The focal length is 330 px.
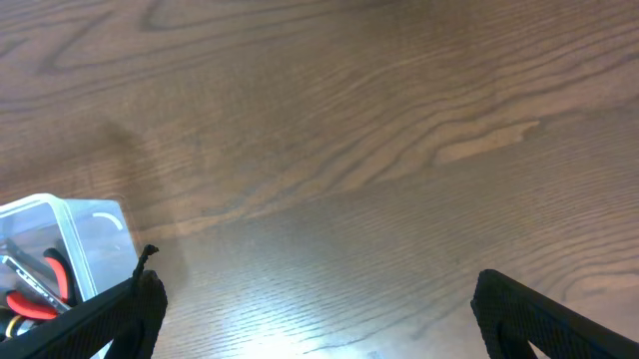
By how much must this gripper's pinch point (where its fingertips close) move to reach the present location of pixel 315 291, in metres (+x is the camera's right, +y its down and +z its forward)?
(-0.002, 0.094, 0.272)

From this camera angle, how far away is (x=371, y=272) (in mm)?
362

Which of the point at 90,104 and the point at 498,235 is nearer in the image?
the point at 498,235

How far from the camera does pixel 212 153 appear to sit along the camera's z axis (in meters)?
0.378

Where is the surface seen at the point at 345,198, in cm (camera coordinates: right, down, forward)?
(3.3, 2.4, 36.6)

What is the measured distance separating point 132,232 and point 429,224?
346mm

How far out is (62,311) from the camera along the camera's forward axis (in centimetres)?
37.3

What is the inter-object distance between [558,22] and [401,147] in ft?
0.716

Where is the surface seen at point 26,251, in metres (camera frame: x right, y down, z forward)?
(-0.354, 0.090, 0.391)

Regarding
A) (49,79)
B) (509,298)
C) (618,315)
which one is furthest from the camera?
(49,79)

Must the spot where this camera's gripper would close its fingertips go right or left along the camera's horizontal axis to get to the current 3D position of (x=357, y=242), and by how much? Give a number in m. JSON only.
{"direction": "right", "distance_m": 0.047}

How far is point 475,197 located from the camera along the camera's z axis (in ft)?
1.165

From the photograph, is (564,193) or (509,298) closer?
(509,298)

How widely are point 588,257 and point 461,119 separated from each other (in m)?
0.201

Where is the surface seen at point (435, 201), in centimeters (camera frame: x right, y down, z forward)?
(13.2, 2.7, 35.8)

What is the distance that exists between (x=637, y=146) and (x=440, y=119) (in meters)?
0.208

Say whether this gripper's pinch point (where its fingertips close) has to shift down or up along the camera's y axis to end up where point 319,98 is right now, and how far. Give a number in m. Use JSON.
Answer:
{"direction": "up", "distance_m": 0.126}

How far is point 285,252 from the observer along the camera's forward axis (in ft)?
1.214

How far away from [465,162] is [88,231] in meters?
0.396

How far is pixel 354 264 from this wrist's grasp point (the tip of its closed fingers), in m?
0.280

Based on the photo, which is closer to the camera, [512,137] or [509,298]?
[509,298]

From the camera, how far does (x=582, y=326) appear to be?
0.212 ft

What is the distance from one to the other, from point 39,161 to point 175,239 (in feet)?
0.653

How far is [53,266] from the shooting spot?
0.372 meters

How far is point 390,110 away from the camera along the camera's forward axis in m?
0.364

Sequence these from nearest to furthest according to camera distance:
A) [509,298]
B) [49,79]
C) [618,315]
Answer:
[509,298], [618,315], [49,79]

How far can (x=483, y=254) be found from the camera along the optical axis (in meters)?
0.353
